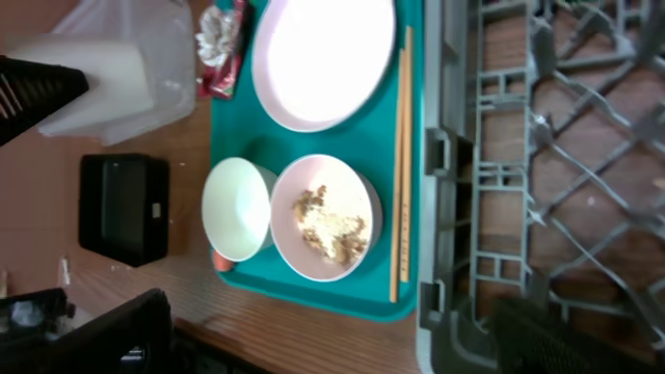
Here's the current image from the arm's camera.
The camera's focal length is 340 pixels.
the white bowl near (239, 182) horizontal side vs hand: left
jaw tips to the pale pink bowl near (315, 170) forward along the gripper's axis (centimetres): 25.3
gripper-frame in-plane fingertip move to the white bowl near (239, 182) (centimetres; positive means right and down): (-11.6, 10.2)
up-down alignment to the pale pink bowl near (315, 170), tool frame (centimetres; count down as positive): 6.1
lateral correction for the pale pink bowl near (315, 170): left
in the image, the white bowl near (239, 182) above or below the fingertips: above
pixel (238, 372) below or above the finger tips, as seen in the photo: below
